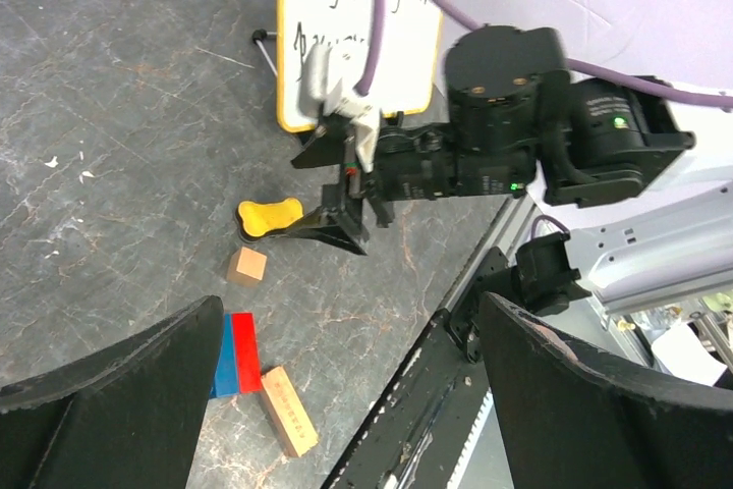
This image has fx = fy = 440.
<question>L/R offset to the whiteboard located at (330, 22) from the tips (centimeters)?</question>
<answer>2.1 to the left</answer>
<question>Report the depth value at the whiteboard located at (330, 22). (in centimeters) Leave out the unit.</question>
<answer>47.2</answer>
